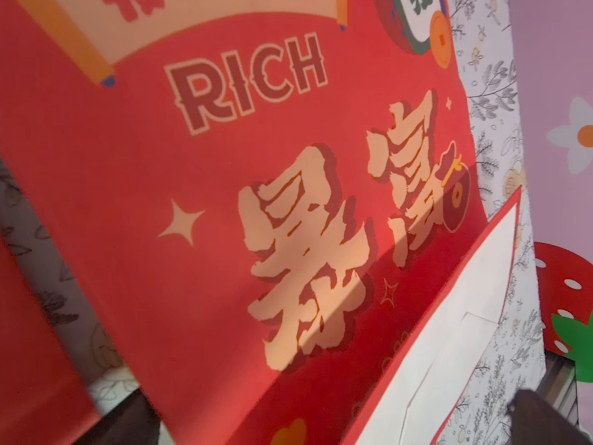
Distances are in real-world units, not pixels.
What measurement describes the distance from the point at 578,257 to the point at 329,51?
31.3 cm

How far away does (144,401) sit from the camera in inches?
3.32

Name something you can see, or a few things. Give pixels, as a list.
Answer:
- paper bag (234,200)

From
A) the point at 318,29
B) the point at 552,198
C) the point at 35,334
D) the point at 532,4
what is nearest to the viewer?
the point at 35,334

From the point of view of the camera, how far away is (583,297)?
0.31m

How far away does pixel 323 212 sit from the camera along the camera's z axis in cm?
14.5

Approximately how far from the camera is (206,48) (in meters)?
0.11

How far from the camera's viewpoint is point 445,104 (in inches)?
7.42

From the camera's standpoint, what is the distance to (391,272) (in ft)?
0.56

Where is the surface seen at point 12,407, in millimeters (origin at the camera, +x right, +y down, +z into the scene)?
(-71, 44, 104)

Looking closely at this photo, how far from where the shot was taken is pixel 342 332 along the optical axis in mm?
161

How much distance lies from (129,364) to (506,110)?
268 millimetres

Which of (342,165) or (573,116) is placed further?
(573,116)

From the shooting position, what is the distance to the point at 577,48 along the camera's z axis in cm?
24.3

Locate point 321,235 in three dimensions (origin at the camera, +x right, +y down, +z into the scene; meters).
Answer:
(0.011, 0.005, 0.147)

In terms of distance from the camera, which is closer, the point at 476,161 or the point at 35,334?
the point at 35,334

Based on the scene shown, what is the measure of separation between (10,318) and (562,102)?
35.7cm

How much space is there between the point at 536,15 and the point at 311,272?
0.931ft
